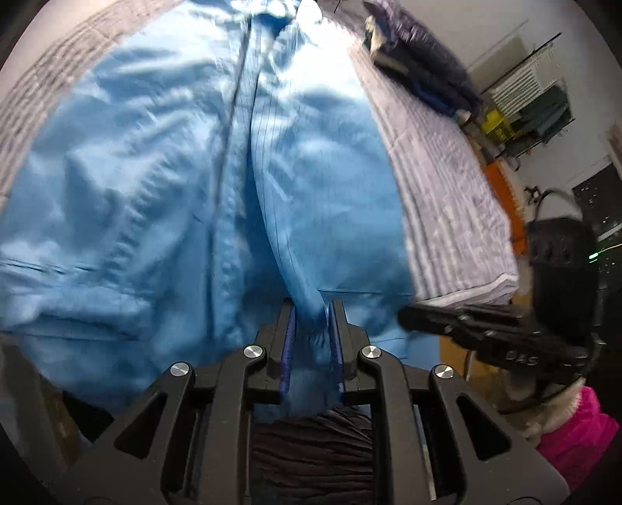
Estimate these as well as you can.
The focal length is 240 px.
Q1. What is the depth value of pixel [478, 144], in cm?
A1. 167.5 centimeters

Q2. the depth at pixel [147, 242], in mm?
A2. 102 millimeters

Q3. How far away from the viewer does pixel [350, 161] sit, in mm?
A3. 179 millimeters

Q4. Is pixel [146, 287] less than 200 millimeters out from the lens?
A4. Yes

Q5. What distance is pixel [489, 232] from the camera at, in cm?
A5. 35.8 centimeters

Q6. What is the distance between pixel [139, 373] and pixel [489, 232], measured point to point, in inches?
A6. 19.9 inches

